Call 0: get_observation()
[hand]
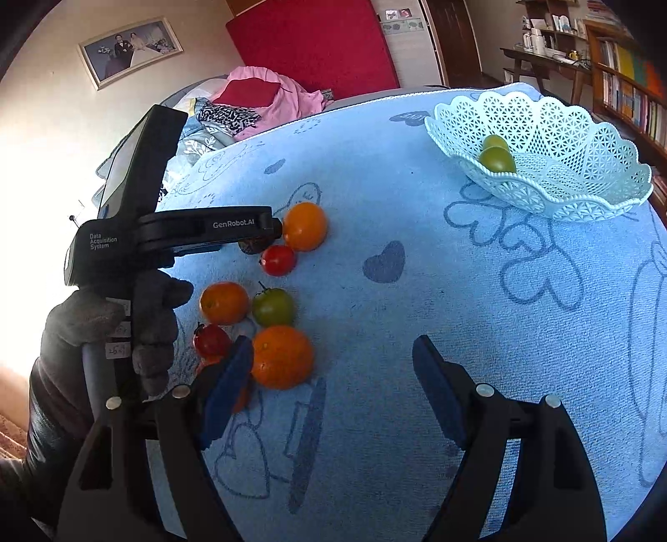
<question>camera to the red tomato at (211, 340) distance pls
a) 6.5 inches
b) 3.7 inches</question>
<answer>a)</answer>
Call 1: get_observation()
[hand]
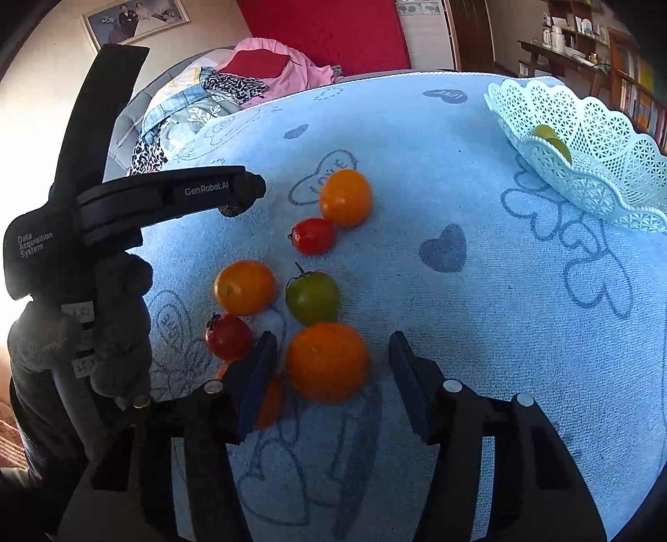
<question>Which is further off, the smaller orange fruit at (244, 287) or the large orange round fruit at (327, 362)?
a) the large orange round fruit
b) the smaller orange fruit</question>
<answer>b)</answer>
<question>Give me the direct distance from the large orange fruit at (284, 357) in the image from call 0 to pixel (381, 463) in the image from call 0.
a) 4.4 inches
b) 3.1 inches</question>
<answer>b)</answer>
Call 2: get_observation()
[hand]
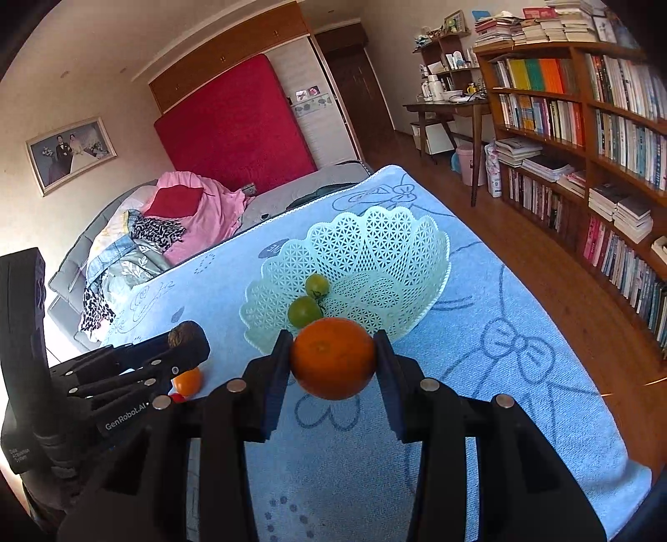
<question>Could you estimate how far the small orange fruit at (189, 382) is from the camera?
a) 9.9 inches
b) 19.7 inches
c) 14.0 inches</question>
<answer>a)</answer>
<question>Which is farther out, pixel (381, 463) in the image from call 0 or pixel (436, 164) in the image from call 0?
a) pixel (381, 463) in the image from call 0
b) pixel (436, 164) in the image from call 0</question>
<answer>b)</answer>
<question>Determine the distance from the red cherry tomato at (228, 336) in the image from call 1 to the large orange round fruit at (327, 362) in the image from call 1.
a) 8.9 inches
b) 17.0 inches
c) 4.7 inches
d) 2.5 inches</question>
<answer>d)</answer>
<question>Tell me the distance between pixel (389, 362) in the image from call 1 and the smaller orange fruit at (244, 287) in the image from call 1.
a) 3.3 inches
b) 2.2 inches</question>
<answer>a)</answer>
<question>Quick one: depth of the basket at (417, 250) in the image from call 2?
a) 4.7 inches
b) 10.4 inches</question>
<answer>b)</answer>
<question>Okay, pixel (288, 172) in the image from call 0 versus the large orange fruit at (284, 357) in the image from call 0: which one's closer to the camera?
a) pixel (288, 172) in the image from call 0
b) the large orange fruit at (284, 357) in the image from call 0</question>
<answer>b)</answer>
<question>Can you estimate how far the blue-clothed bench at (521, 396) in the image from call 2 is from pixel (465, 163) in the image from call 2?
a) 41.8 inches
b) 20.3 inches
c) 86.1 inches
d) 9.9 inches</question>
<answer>c)</answer>
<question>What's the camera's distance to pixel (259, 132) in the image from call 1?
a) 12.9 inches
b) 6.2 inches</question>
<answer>a)</answer>
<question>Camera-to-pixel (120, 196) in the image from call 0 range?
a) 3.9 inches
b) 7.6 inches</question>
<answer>a)</answer>
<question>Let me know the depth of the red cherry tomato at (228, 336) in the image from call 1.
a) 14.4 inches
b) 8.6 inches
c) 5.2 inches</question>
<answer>c)</answer>
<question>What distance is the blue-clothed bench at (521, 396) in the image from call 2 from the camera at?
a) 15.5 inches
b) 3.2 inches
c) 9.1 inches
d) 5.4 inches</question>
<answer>d)</answer>
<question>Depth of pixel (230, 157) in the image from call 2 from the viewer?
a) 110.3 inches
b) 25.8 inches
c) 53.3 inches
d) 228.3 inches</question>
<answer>a)</answer>
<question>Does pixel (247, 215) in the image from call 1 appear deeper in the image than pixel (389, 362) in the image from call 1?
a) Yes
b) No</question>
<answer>a)</answer>
